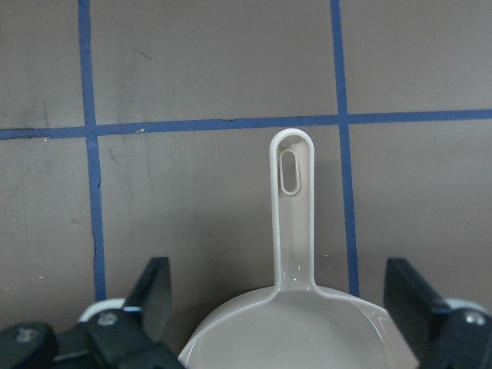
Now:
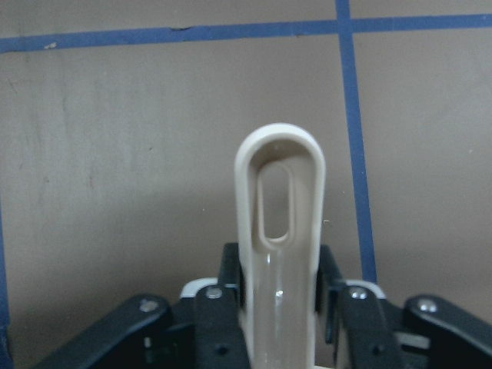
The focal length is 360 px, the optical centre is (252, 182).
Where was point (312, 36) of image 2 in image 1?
[320, 126]
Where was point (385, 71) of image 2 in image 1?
[370, 151]
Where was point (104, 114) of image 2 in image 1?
[176, 179]
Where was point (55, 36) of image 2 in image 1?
[143, 124]
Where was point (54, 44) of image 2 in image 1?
[142, 130]
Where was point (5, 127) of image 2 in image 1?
[108, 187]
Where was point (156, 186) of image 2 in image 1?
[211, 229]
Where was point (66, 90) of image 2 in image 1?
[150, 161]
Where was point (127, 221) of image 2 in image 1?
[190, 252]
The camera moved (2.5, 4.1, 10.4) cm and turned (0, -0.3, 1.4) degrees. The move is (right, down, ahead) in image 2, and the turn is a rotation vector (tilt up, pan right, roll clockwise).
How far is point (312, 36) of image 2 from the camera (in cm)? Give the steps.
Same point in image 1: (320, 126)
Lens distortion: small
Corrected for the turn = (320, 126) rotated by (0, 0.3, -1.4) degrees = (321, 124)
Shift in y = 124 − 36 = 88 px
Pixels from centre = 124 − 182 = -58 px
Depth = (focal length × move down − pixels from centre × move ahead) / shift = (360 × 4.1 − (-58) × 10.4) / 88 = (1476 − (-603.2)) / 88 = 2079.2 / 88 = 23.6 cm
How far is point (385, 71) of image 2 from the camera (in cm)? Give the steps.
Same point in image 1: (370, 151)
Lens distortion: small
Corrected for the turn = (370, 151) rotated by (0, 0.3, -1.4) degrees = (371, 148)
Shift in y = 148 − 71 = 77 px
Pixels from centre = 148 − 182 = -34 px
Depth = (focal length × move down − pixels from centre × move ahead) / shift = (360 × 4.1 − (-34) × 10.4) / 77 = (1476 − (-353.6)) / 77 = 1829.6 / 77 = 23.8 cm
